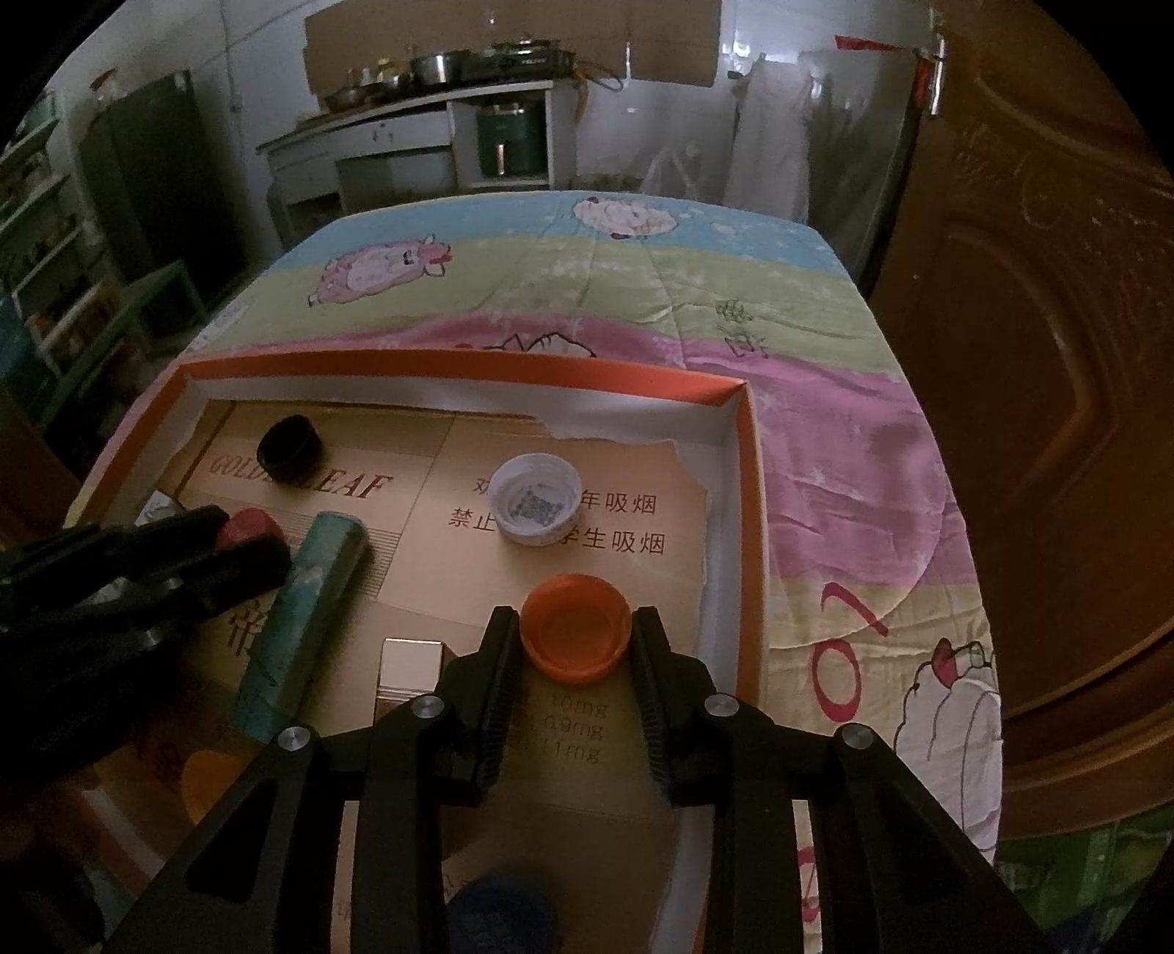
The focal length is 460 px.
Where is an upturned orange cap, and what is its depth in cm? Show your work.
Position in the image: (577, 633)
Edge pixels: (575, 573), (575, 685)
Size in pixels = 685 − 573 = 112 px
Physical size ≈ 3.0 cm
Distance from the camera = focal length × physical size / size in pixels = 460 × 3.0 / 112 = 12.3 cm
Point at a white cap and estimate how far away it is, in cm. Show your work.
Position in the image: (536, 497)
Edge pixels: (488, 488), (579, 509)
Size in pixels = √((579 − 488)² + (509 − 488)²) = 93 px
Physical size ≈ 3.1 cm
Distance from the camera = focal length × physical size / size in pixels = 460 × 3.1 / 93 = 15.3 cm
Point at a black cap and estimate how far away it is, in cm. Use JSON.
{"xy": [290, 445], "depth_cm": 16.9}
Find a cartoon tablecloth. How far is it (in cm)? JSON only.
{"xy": [808, 353], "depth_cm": 21.4}
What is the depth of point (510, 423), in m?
0.18
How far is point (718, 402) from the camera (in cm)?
15.2
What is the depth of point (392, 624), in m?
0.13
